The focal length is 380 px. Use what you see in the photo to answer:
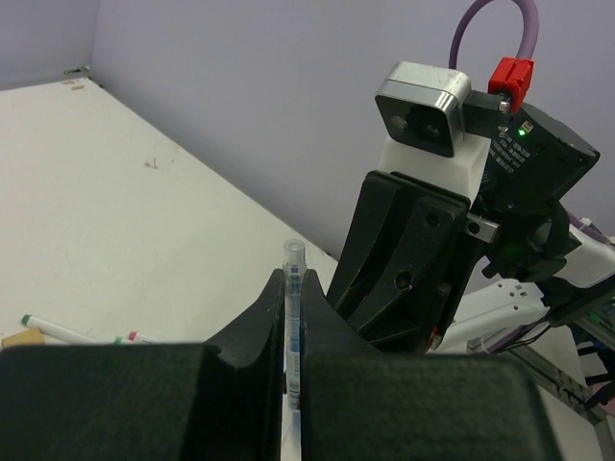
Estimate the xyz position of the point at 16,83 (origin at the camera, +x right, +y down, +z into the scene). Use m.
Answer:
(-0.544, -0.276, 0.679)

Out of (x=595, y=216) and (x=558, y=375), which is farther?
(x=558, y=375)

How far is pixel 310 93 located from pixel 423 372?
0.695m

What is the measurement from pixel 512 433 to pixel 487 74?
64.8 cm

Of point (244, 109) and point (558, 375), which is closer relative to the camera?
point (244, 109)

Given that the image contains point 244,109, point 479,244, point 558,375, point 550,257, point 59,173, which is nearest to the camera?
point 479,244

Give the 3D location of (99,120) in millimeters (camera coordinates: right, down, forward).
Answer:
(-403, -213, 699)

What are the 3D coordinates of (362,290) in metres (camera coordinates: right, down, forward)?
(0.027, 0.031, 0.202)

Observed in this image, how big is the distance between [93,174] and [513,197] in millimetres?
615

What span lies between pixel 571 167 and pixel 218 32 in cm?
65.3

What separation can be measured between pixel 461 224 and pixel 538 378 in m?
0.835

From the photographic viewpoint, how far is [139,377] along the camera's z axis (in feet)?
0.115

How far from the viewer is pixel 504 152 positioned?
0.234 meters

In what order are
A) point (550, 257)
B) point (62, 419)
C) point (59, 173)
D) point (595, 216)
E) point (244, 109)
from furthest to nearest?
point (244, 109) > point (595, 216) > point (59, 173) > point (550, 257) > point (62, 419)

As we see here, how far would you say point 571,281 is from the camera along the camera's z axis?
17.14 inches

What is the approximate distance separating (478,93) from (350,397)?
0.577 ft

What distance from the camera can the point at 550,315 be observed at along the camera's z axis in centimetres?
48.4

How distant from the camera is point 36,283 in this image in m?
0.450

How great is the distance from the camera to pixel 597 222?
0.623 metres

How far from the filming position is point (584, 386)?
35.63 inches

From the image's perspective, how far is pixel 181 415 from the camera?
0.033 m

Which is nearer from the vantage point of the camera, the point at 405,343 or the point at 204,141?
the point at 405,343

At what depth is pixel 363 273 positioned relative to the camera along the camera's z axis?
0.203 metres
